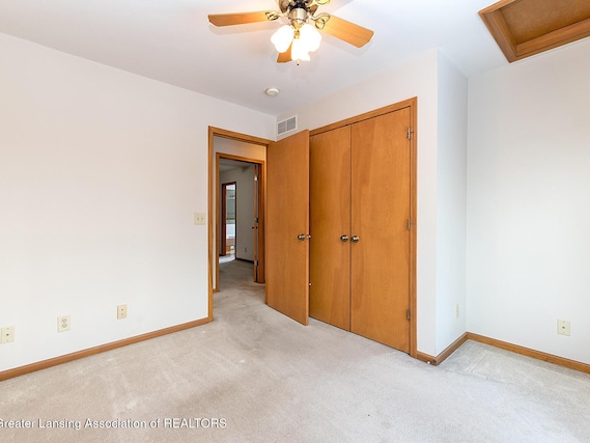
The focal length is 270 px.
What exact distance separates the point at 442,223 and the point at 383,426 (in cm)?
147

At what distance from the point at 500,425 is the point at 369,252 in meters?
1.38

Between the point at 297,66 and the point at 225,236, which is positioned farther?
the point at 225,236

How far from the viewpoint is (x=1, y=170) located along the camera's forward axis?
6.28 ft

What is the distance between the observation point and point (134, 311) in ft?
8.10

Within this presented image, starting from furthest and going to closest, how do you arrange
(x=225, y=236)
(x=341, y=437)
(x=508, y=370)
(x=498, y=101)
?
(x=225, y=236) > (x=498, y=101) > (x=508, y=370) > (x=341, y=437)

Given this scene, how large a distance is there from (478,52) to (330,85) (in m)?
1.22

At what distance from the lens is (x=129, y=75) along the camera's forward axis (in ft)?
8.04

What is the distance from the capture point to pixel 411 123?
7.28 feet

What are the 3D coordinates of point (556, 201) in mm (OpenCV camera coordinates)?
(2019, -153, 2130)

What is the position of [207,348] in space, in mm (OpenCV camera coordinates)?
(-757, 1096, 2371)

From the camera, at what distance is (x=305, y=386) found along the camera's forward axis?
183 cm

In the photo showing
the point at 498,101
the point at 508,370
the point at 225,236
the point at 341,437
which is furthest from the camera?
the point at 225,236

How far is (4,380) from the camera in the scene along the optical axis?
1.88 meters

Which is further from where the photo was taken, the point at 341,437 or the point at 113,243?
the point at 113,243

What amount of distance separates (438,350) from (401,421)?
2.61 ft

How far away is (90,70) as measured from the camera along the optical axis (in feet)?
7.42

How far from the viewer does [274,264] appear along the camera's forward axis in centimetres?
332

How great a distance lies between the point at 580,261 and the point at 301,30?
99.0 inches

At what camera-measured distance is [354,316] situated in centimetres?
265

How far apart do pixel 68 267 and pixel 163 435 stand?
1522mm

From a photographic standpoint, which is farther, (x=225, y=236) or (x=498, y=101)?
(x=225, y=236)

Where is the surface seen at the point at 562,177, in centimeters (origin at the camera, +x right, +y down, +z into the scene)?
(204, -33, 211)
